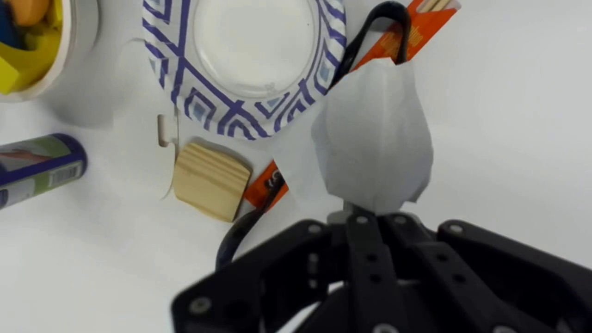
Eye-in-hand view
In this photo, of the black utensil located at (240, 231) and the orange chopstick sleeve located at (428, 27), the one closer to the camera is the orange chopstick sleeve.
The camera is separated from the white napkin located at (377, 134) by 6 inches.
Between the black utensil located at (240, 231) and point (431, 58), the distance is 8 inches.
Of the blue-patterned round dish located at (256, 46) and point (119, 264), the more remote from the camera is point (119, 264).
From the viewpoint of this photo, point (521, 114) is 9 inches away.
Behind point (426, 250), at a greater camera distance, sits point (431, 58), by 6 inches.
